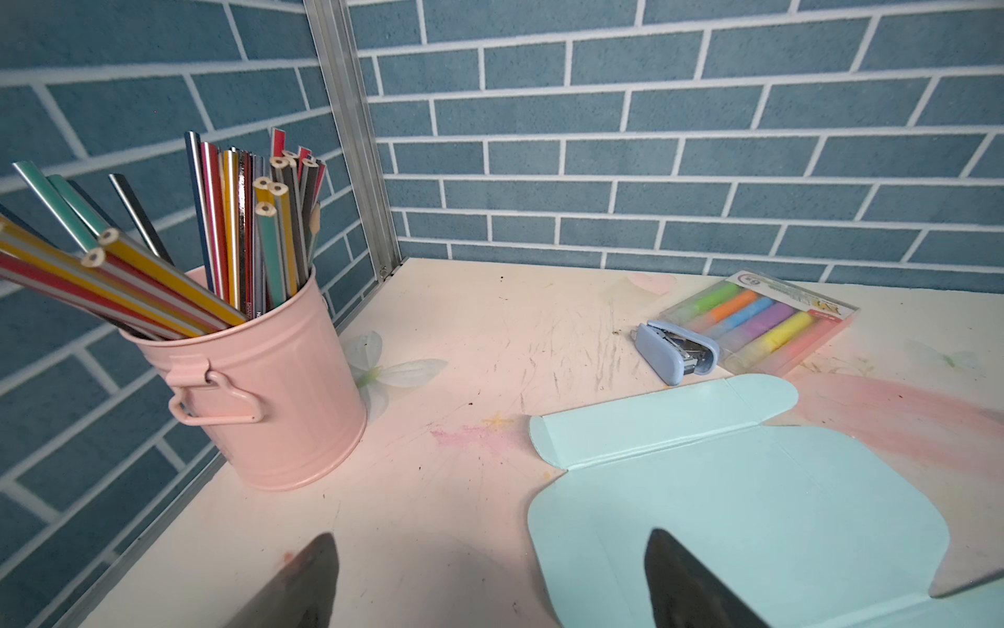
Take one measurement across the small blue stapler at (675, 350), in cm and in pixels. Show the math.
Actual size ≈ 4.7 cm
Edges: (663, 381), (684, 328)
Size in the image = √((684 − 663)² + (381 − 328)²) = 57 px
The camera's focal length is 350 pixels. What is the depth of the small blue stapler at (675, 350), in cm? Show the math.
Depth = focal length × actual size ÷ size in the image = 350 × 4.7 ÷ 57 = 28.9 cm
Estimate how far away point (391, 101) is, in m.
0.43
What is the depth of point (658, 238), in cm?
44.5
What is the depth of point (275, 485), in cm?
23.2
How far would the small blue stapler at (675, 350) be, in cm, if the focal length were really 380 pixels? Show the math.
Depth = focal length × actual size ÷ size in the image = 380 × 4.7 ÷ 57 = 31.3 cm
